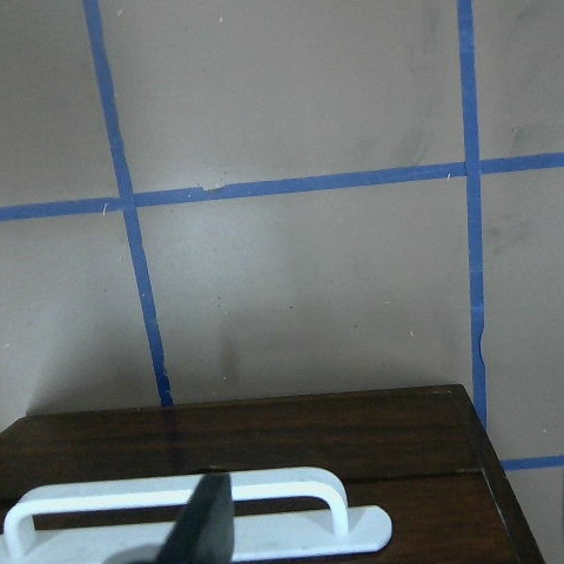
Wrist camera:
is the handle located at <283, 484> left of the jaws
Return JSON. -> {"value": true}
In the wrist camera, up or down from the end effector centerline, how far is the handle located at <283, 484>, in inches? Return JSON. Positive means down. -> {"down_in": 1.8}
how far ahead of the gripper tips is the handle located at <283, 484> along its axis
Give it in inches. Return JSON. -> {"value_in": 3.6}
